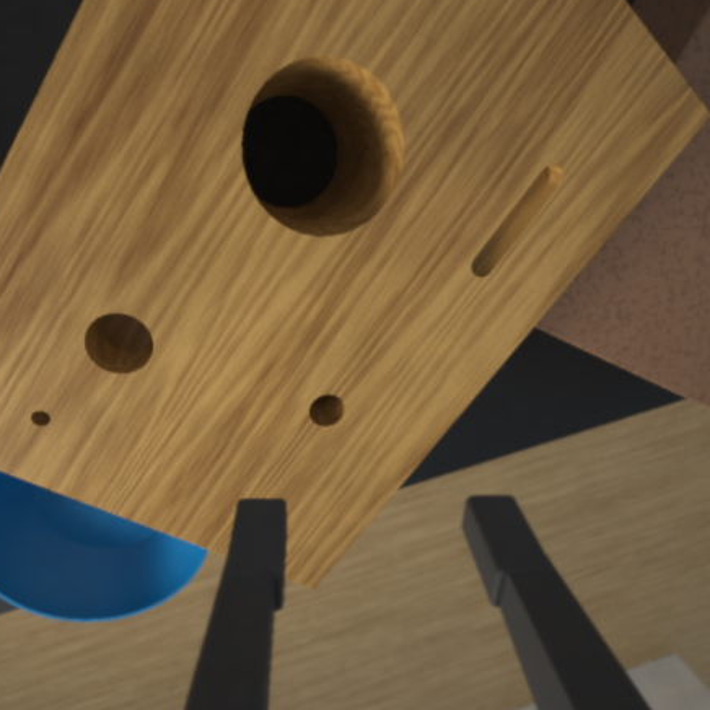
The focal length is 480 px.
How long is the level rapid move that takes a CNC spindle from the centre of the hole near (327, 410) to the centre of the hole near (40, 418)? About 0.078 metres
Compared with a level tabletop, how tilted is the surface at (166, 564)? About 57 degrees
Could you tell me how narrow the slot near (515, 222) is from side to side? About 0.007 metres
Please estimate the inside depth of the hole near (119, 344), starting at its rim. About 0.016 metres
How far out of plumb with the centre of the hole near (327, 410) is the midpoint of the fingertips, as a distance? About 0.010 metres
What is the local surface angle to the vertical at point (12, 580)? About 24 degrees
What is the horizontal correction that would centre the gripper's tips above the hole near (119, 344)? About 0.055 metres
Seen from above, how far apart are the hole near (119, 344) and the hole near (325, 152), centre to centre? About 0.071 metres
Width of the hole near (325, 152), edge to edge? About 0.040 metres
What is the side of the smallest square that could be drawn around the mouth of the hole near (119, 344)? About 0.017 metres
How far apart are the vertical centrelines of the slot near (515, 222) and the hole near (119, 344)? About 0.111 metres
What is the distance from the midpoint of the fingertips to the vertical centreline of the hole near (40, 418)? About 0.076 metres
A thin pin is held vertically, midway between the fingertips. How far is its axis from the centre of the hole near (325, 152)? About 0.062 metres
